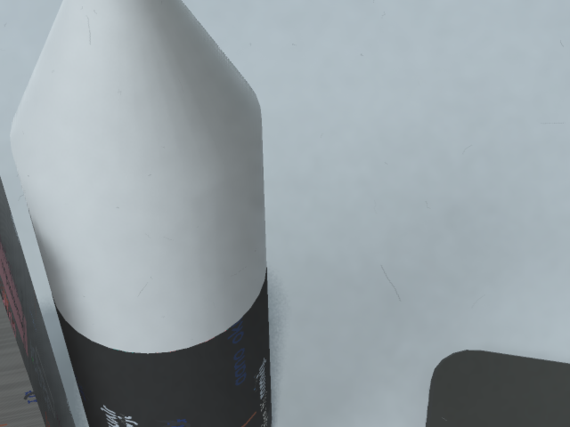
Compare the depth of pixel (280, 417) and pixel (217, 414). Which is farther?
Pixel (280, 417), I'd say.

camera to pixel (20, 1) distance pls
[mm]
Close to 810 millimeters.

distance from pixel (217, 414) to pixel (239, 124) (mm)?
I get 142 millimeters.

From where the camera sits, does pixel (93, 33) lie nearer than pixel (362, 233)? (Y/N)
Y

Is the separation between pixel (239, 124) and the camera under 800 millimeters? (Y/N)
Y

